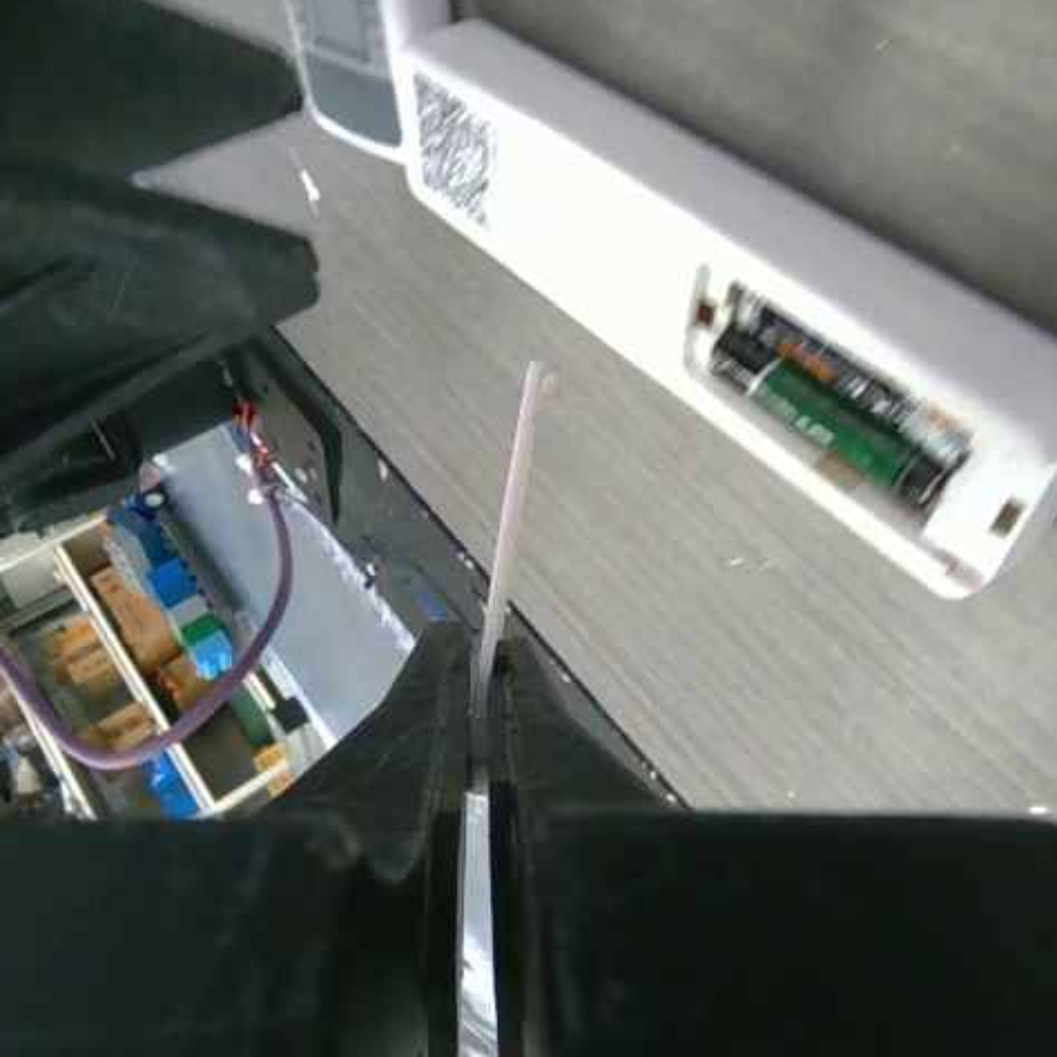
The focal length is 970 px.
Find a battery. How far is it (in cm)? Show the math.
Location: (786, 389)
Endpoints: (719, 342), (936, 496)
Size in pixels = √((936 − 719)² + (496 − 342)²) = 266 px
Actual size ≈ 4.3 cm
Distance = focal length × actual size / size in pixels = 970 × 4.3 / 266 = 15.7 cm
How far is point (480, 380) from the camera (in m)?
0.28
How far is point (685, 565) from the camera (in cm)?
24.2
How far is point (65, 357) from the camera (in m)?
0.16
